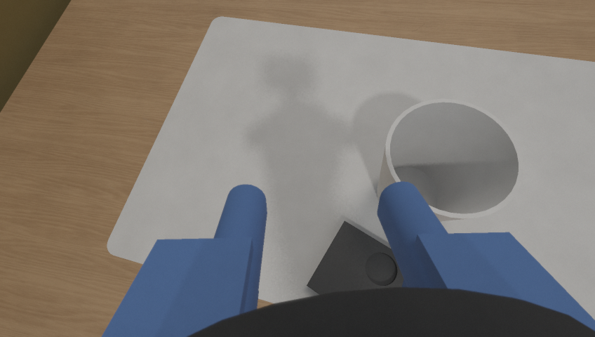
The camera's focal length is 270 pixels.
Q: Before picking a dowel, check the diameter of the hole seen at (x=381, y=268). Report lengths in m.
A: 0.028
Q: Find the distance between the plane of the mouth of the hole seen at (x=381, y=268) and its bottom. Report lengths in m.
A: 0.005
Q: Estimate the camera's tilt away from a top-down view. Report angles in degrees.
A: 21
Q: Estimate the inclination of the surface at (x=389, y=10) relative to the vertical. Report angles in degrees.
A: 90
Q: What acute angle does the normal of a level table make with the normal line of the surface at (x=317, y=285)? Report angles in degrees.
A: 0
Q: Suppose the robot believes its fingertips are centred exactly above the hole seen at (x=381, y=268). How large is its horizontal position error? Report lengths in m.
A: 0.055
